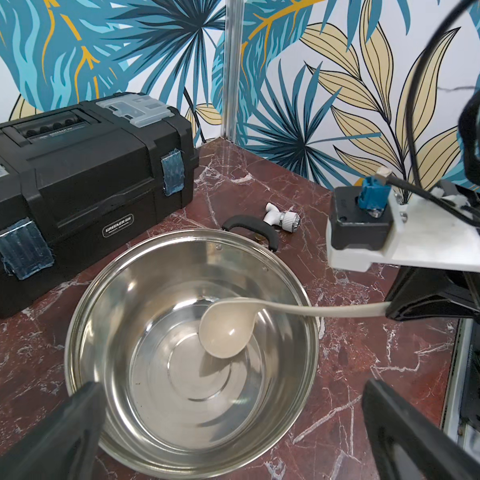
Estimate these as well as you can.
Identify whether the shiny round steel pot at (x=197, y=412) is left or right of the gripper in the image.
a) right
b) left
b) left
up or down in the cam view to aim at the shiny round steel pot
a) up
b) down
b) down
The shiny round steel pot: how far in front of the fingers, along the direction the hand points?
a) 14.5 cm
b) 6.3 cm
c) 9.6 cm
a) 14.5 cm
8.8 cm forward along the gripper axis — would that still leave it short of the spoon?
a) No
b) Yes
b) Yes
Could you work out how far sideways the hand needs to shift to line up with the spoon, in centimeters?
0.8 cm to the left
